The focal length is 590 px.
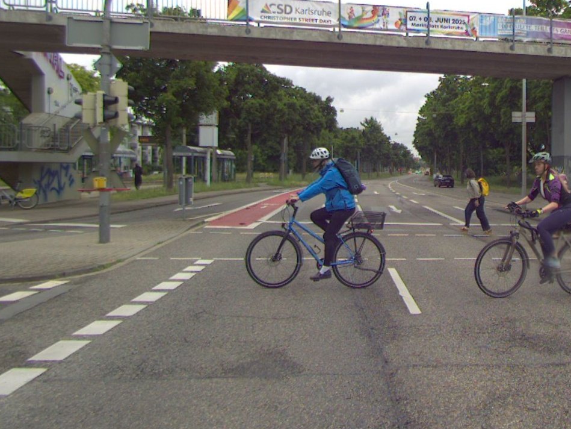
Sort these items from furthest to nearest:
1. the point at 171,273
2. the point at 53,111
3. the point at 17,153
the point at 53,111
the point at 17,153
the point at 171,273

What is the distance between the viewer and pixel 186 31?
18870mm

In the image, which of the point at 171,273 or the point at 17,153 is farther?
the point at 17,153

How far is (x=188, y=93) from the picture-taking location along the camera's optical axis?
3401cm

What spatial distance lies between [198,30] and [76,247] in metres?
9.51

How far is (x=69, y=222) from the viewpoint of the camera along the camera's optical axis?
16.5 m

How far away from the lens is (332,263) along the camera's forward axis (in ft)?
25.0

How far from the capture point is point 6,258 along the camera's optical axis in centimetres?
990

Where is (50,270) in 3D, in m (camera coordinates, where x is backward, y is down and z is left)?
(-8.82, 0.69, 3.07)

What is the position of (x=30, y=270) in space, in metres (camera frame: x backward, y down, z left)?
(-8.64, 0.68, 3.24)

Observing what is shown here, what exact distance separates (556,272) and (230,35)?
47.4 ft

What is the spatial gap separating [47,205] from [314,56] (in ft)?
33.4

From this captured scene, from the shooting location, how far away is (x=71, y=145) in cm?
2515

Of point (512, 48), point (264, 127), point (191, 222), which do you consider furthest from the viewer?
point (264, 127)

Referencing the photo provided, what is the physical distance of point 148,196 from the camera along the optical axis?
27.2m

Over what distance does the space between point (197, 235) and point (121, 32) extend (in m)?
4.16

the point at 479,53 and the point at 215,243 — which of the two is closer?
the point at 215,243

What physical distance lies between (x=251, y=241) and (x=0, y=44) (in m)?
13.9

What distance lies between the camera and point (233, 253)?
1049cm

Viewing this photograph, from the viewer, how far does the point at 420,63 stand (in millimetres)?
19874

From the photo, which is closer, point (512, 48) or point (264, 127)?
point (512, 48)

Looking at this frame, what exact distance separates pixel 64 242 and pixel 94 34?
392 centimetres

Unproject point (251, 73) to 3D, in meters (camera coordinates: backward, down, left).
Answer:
(-47.96, -10.74, 2.61)
